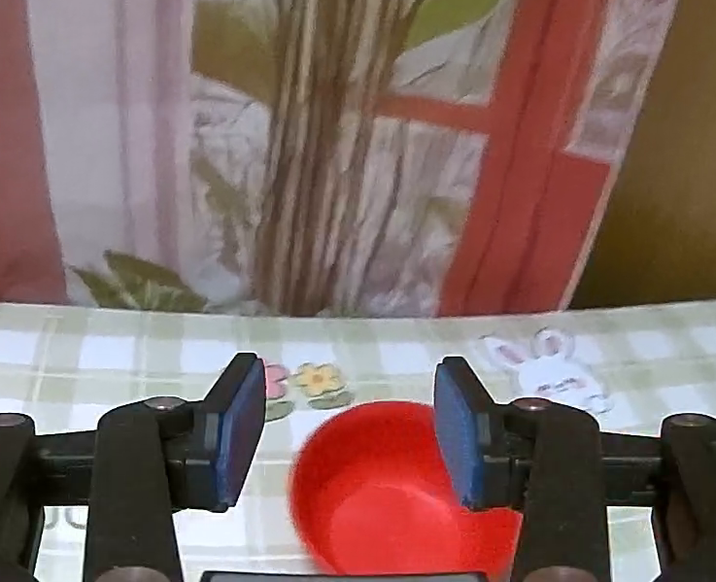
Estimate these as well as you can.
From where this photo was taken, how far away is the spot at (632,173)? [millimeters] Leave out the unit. 508
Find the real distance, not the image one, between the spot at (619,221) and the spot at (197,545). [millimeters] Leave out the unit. 378
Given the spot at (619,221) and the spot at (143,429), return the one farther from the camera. spot at (619,221)
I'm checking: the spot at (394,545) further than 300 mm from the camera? Yes.
